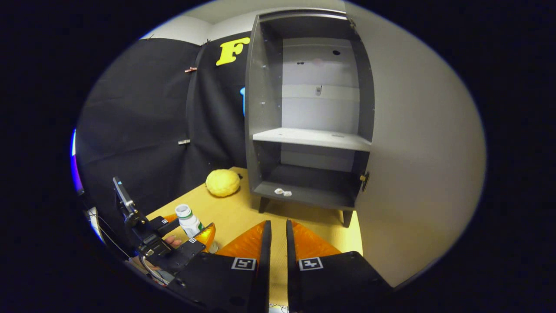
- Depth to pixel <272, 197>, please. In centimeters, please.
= 43.3
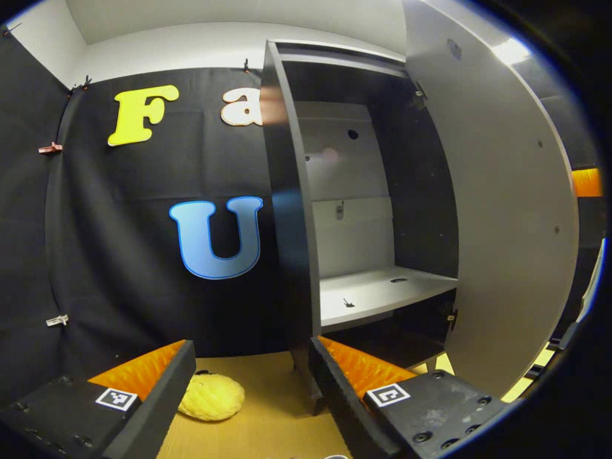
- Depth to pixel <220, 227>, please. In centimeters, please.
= 75.9
